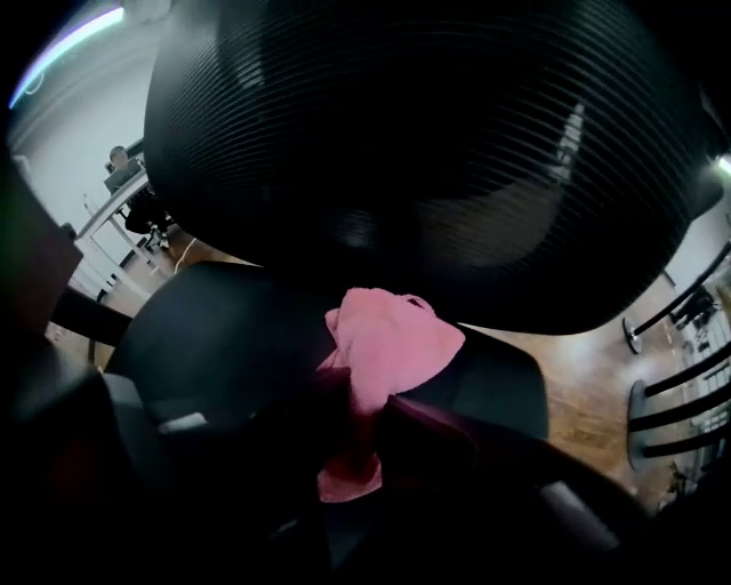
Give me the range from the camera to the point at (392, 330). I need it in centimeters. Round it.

12cm

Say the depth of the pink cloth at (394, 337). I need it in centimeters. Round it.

11cm

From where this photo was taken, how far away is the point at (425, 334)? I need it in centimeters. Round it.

12cm

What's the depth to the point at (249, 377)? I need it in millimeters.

112mm

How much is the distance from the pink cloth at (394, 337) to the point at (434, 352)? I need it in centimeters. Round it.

3cm

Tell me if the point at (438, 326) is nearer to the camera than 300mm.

yes

